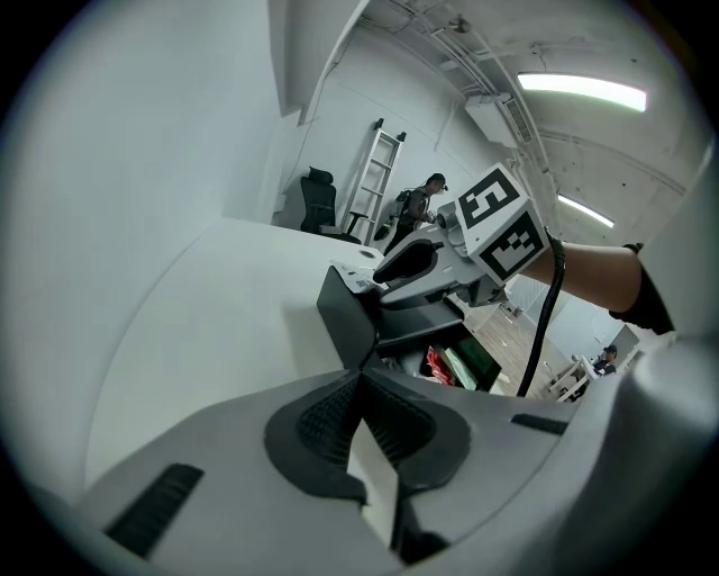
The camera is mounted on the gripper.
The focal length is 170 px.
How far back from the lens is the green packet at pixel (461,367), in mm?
about 263 mm
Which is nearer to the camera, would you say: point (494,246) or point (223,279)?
point (494,246)
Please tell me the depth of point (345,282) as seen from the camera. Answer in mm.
about 212 mm
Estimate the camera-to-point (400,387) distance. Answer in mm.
about 81 mm
